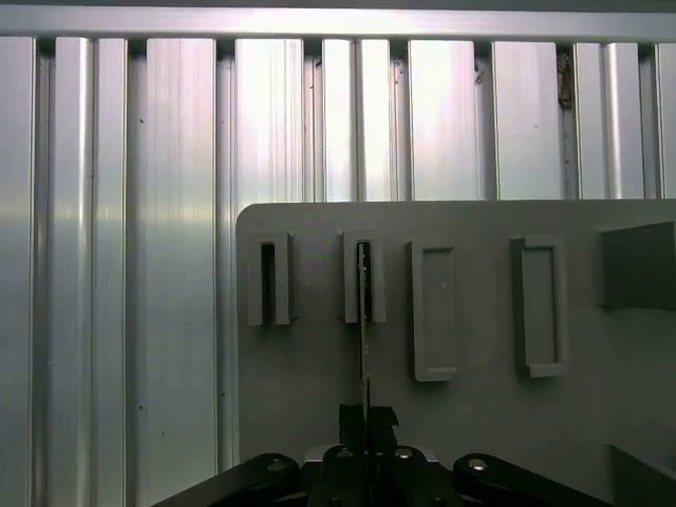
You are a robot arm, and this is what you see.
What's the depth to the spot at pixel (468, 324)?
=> 0.180 meters
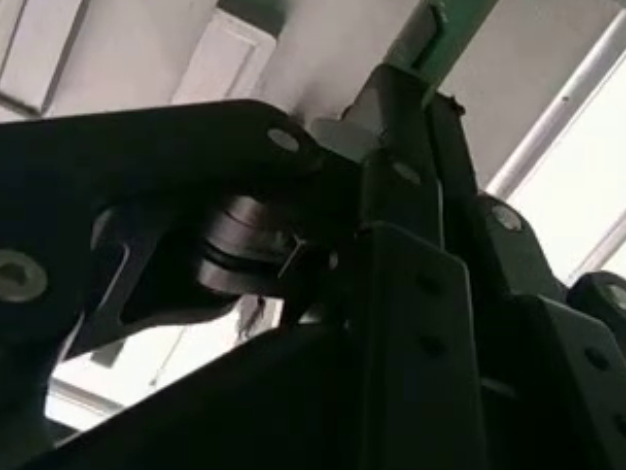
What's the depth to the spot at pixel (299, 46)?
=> 0.210 meters
